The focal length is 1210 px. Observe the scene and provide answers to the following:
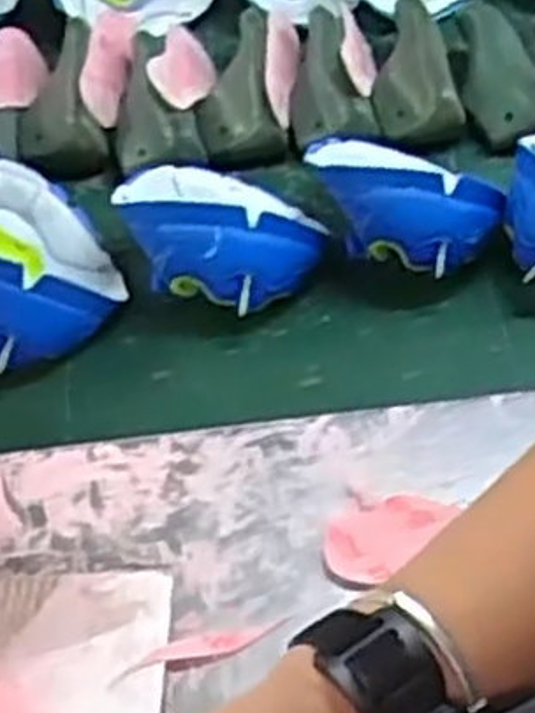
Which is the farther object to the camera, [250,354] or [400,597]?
[250,354]

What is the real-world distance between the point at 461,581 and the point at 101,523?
0.331 meters

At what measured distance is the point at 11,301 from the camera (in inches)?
32.67

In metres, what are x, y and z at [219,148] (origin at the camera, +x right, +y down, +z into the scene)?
(-0.039, -0.173, 1.035)

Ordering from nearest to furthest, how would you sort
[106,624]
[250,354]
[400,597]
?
[400,597] < [106,624] < [250,354]

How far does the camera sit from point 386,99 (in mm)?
1036

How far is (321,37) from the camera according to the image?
3.493ft

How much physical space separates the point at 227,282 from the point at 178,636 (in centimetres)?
29.3

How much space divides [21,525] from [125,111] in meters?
0.449

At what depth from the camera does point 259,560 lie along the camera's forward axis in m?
0.693

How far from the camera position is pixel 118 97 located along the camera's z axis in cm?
104.5

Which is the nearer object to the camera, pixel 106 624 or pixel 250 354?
pixel 106 624

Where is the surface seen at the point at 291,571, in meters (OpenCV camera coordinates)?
(0.014, 0.122, 0.686)

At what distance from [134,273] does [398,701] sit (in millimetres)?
588

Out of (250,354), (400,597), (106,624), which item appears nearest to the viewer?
(400,597)

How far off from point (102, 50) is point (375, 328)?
38.6 centimetres

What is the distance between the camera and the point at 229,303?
872 millimetres

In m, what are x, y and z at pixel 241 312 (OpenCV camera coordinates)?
(-0.017, -0.030, 0.859)

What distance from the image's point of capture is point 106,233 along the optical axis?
97.2 centimetres

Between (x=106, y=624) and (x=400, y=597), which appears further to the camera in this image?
(x=106, y=624)

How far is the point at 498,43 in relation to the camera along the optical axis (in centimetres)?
106.5

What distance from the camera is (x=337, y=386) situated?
81.9 cm

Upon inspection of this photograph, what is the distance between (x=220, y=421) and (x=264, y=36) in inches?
18.01
